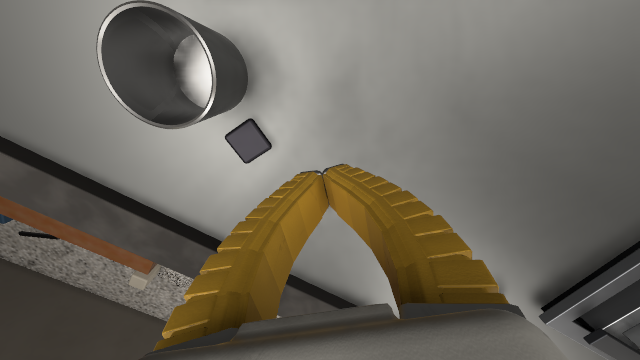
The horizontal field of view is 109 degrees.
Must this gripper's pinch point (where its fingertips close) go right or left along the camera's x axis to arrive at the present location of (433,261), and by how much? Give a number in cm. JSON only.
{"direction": "right", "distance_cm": 2.9}

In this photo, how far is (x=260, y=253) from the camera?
9.3cm

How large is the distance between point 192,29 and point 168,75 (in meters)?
0.111

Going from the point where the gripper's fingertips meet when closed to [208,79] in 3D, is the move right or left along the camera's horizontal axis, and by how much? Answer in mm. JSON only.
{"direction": "left", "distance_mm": 131}

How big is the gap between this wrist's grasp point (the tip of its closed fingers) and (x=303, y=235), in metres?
0.047

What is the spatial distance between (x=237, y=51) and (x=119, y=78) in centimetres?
10.8

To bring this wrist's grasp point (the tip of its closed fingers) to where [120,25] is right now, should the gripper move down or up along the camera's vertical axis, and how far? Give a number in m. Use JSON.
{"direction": "up", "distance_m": 0.123}

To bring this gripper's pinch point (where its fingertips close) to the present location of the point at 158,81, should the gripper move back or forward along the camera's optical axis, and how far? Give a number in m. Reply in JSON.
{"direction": "forward", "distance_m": 0.069}

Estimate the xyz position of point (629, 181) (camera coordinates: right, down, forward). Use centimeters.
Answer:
(41.7, 0.2, 31.4)

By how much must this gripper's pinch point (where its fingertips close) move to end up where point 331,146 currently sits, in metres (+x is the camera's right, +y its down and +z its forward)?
(0.011, -0.048, 0.132)

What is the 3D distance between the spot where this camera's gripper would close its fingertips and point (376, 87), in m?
0.165

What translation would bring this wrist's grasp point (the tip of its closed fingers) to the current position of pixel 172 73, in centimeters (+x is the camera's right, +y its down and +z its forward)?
(-16.9, -12.4, 9.1)

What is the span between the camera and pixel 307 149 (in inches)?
11.89

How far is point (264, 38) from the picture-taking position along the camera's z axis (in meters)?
0.253

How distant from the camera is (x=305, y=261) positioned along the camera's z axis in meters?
0.376

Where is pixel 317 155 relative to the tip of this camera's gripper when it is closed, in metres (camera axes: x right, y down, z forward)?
(-0.008, -0.037, 0.137)

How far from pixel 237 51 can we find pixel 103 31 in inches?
4.24

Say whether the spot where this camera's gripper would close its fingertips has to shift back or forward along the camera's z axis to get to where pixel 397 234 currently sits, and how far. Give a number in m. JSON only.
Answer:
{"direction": "back", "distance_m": 0.085}

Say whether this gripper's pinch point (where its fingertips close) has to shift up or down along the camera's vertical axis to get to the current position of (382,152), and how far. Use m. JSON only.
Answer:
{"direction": "up", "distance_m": 0.041}

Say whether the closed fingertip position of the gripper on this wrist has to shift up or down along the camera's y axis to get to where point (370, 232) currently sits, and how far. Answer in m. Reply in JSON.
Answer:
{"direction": "down", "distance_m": 0.020}
